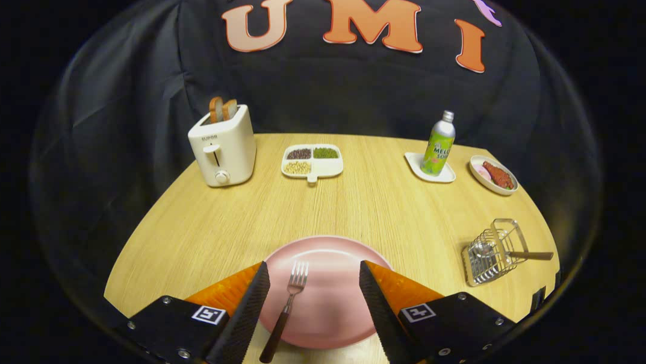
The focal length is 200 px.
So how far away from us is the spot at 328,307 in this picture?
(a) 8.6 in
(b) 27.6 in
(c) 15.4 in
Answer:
a
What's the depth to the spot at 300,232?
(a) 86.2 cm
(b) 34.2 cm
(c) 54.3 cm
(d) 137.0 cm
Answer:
b
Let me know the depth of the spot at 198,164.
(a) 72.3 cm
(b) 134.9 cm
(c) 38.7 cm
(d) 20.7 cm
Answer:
c
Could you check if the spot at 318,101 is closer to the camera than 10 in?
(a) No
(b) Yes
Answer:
a
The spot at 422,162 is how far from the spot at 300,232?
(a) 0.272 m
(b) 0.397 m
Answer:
b
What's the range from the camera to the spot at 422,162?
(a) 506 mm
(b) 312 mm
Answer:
a
